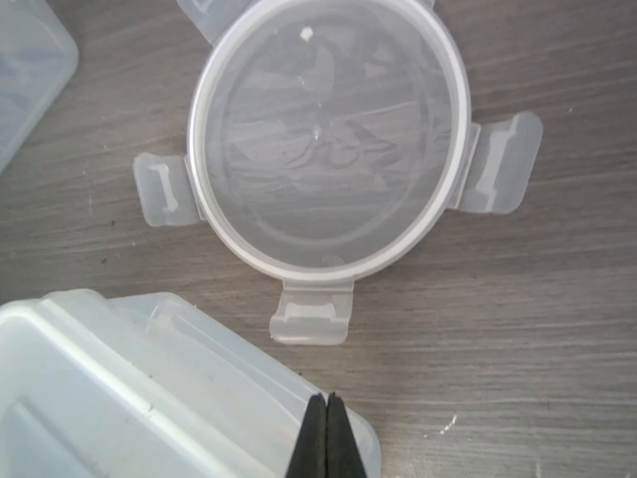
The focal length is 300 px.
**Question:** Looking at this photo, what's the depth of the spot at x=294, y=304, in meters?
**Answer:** 0.172 m

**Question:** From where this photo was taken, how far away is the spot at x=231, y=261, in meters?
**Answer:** 0.187 m

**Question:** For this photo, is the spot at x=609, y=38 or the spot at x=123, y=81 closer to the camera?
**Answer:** the spot at x=609, y=38

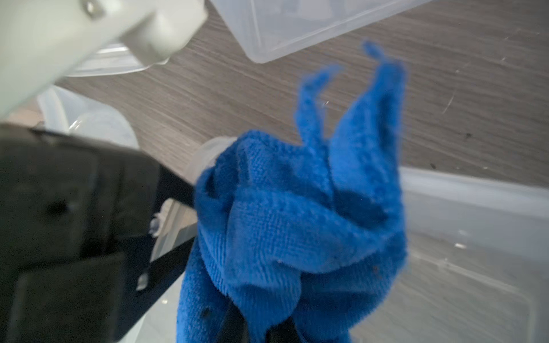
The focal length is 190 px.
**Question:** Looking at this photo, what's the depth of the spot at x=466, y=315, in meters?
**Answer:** 0.127 m

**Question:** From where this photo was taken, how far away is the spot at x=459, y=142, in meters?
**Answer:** 0.130 m

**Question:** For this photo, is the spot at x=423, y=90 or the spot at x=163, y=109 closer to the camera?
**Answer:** the spot at x=423, y=90

